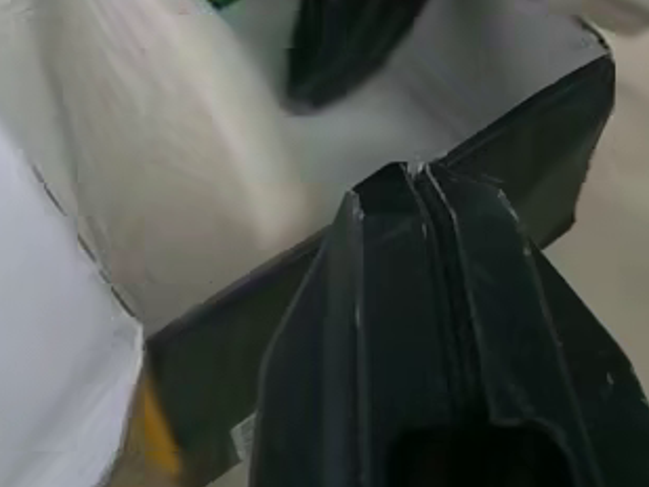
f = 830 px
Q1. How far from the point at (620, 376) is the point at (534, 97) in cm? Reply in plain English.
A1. Around 11.0 cm.

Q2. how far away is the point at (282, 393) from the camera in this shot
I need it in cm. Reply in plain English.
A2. It's about 6.6 cm away.

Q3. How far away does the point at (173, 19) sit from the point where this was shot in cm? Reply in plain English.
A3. About 19.1 cm from the camera.

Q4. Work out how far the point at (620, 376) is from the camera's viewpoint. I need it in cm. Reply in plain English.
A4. Roughly 6.5 cm.

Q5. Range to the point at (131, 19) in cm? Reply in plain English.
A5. Around 20.0 cm.

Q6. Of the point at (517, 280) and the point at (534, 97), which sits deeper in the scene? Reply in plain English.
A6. The point at (534, 97) is further away.

